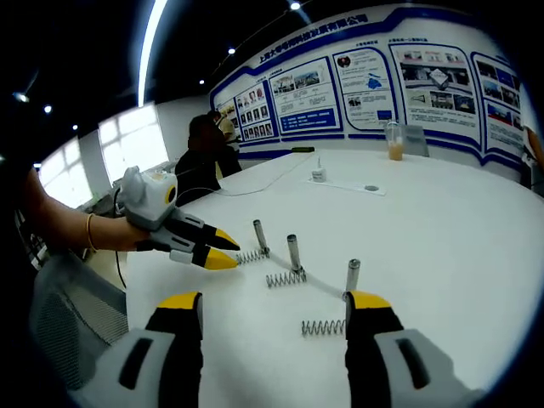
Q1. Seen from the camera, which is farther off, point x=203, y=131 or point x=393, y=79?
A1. point x=393, y=79

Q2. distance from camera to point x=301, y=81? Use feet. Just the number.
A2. 6.8

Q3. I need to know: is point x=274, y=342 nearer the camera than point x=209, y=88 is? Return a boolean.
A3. true

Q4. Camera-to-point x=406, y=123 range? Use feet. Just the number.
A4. 4.5

